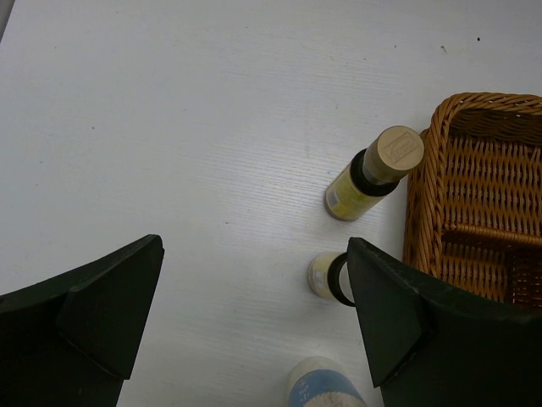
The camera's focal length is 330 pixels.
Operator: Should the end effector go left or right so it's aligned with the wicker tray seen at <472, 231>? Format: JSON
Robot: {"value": "right"}
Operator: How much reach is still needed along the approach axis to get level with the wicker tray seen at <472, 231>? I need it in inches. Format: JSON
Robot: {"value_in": 2.9}
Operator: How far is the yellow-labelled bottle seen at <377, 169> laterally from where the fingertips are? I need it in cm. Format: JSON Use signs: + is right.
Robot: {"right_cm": 7.3}
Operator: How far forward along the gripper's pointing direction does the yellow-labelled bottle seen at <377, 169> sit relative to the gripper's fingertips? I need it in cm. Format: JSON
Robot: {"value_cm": 6.4}
